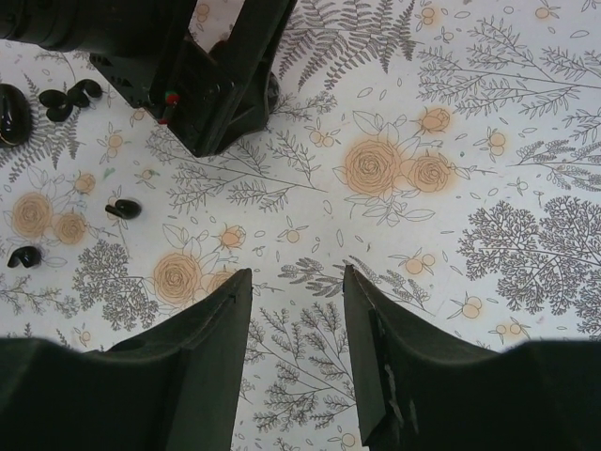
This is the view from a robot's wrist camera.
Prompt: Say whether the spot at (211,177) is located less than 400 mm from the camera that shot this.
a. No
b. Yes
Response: b

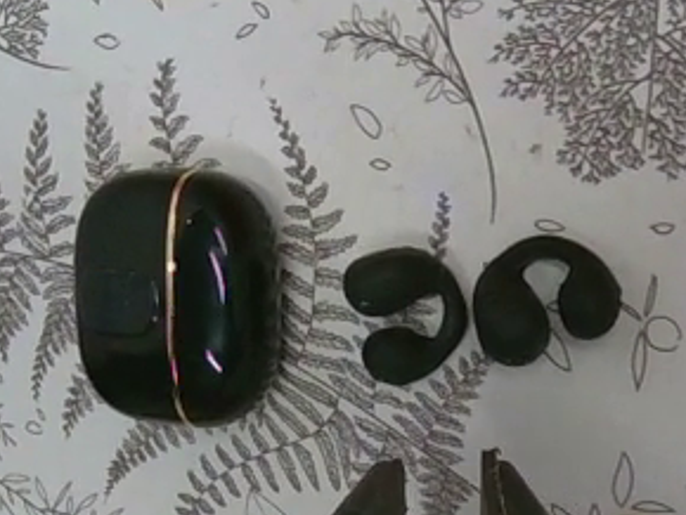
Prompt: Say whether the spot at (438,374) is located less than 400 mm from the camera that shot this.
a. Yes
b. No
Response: a

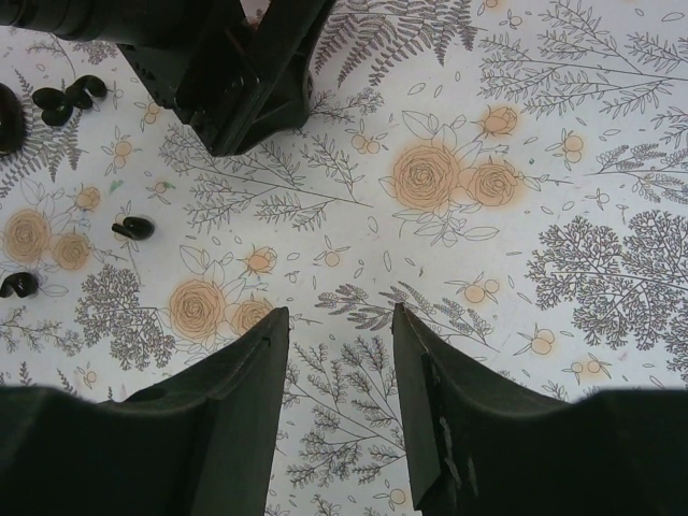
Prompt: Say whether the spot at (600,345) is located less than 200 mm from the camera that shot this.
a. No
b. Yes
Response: a

